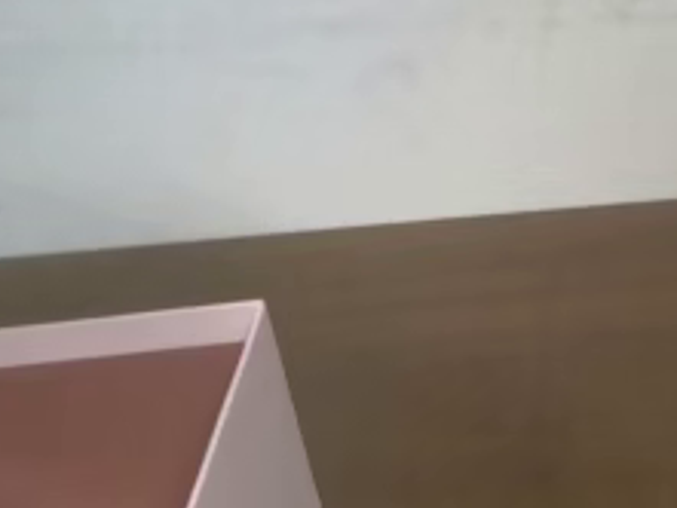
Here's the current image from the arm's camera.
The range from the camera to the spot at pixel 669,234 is 560 mm.
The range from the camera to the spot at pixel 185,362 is 365 mm.
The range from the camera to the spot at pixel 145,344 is 365 mm.
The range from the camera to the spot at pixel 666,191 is 603 mm.
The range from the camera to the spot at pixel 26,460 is 395 mm.
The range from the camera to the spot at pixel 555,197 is 618 mm.
